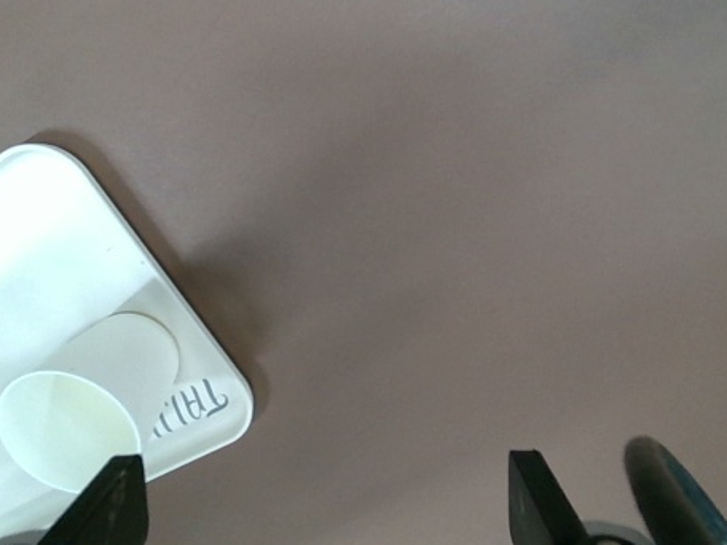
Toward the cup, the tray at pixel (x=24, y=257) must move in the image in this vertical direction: down.
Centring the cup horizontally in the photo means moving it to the right.
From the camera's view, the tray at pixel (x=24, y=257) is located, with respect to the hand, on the left.
